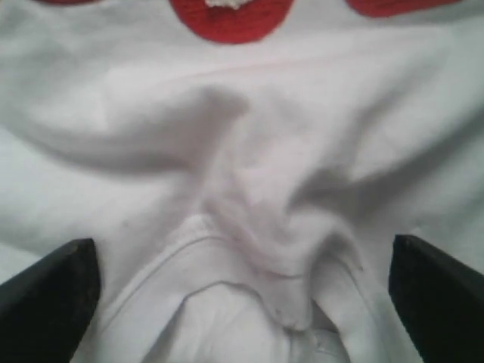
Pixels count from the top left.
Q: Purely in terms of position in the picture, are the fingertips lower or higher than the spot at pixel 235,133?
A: In the picture, the fingertips appear lower than the spot at pixel 235,133.
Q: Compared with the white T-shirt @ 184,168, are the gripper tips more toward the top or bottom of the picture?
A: The gripper tips are closer to the bottom edge than the white T-shirt @ 184,168.
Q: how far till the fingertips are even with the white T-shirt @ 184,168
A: The fingertips would draw level with the white T-shirt @ 184,168 after a forward move of 14 mm.
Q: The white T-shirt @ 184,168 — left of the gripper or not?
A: Yep
